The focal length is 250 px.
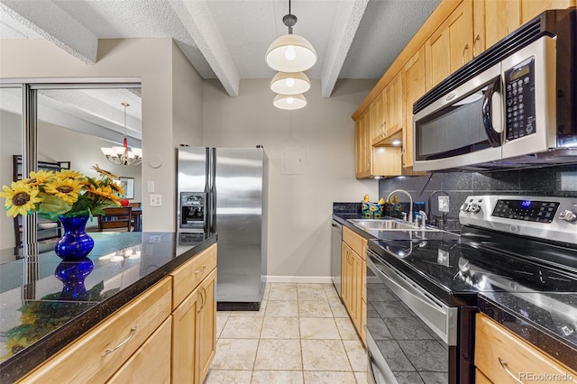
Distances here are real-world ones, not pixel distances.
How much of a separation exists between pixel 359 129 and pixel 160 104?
90.9 inches

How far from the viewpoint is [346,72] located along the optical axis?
325 centimetres

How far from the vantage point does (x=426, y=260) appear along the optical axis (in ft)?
3.69

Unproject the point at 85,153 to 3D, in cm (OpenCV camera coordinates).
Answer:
(-282, -53, 352)

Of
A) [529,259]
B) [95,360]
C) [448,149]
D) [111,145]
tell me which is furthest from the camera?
[111,145]

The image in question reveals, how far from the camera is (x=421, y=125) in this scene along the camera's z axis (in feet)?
5.05

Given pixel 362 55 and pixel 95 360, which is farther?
pixel 362 55

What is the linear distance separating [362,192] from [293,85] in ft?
6.42

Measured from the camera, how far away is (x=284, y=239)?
137 inches

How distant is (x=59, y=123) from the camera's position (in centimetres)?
345

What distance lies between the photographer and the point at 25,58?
8.36ft

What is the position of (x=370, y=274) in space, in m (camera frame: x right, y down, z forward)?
(0.51, 0.51, 1.56)

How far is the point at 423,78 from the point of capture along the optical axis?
1746 millimetres

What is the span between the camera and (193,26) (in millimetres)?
2031

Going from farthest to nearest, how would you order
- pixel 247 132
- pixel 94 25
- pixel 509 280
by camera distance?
pixel 247 132 > pixel 94 25 > pixel 509 280

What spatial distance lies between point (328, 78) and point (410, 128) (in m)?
1.35

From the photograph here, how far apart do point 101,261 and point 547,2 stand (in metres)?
1.92

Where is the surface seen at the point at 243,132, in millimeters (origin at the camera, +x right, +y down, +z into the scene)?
(-614, -812, 3484)

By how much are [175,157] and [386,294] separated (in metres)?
2.27

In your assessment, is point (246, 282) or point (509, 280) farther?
point (246, 282)

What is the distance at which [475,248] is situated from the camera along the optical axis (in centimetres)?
136

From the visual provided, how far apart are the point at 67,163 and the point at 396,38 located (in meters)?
3.97
